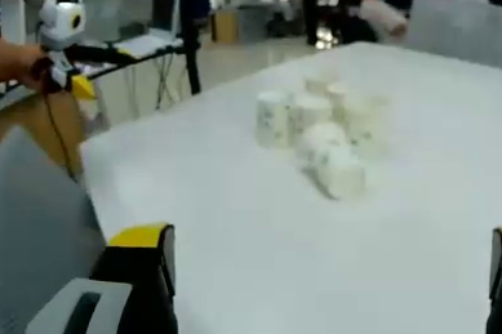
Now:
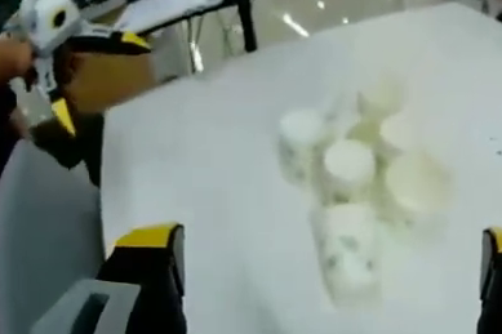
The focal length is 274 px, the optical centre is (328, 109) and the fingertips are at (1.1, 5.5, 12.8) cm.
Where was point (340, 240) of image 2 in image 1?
[325, 143]
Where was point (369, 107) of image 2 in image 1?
[316, 85]
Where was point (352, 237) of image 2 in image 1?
[333, 139]
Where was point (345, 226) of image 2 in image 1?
[326, 133]
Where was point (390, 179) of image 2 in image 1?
[345, 104]
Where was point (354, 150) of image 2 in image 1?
[315, 97]
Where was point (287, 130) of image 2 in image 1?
[263, 97]
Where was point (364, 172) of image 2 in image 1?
[327, 104]
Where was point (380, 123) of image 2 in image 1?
[326, 85]
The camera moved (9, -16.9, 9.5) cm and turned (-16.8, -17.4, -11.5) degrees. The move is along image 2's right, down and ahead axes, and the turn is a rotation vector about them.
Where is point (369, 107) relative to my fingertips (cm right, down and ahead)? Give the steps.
In image 1: (316, 85)
Lens distortion: small
Corrected for the turn = (316, 85) rotated by (16.8, 17.4, 11.5) degrees = (418, 3)
Parallax in y = 3 - 107 = -104 px
Pixels from centre = 3 - 109 = -106 px
Depth = (focal length * move down - pixels from centre * move ahead) / parallax = (274 * (-16.9) - (-106) * 9.5) / (-104) = (-4630.6 - (-1007)) / (-104) = -3623.6 / (-104) = 34.8 cm
Right of the camera = (x - centre x) * depth / focal length = (369 - 328) * 34.8 / 274 = 5.2 cm
Down from the camera = (y - centre y) * depth / focal length = (107 - 109) * 34.8 / 274 = -0.3 cm
Offset = (right, down, depth) - fingertips = (5.2, -0.3, 34.8) - (1.1, 5.5, 12.8) = (4.1, -5.8, 22.0) cm
Between the fingers? no
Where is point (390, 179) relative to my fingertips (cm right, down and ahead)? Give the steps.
In image 1: (345, 104)
Lens distortion: small
Corrected for the turn = (345, 104) rotated by (16.8, 17.4, 11.5) degrees = (446, 30)
Parallax in y = 30 - 179 = -149 px
Pixels from centre = 30 - 109 = -79 px
Depth = (focal length * move down - pixels from centre * move ahead) / parallax = (274 * (-16.9) - (-79) * 9.5) / (-149) = (-4630.6 - (-750.5)) / (-149) = -3880.1 / (-149) = 26.0 cm
Right of the camera ~ 6.1 cm
Down from the camera ~ 7.0 cm
Offset = (right, down, depth) - fingertips = (6.1, 7.0, 26.0) - (1.1, 5.5, 12.8) = (5.0, 1.5, 13.2) cm
Between the fingers? no
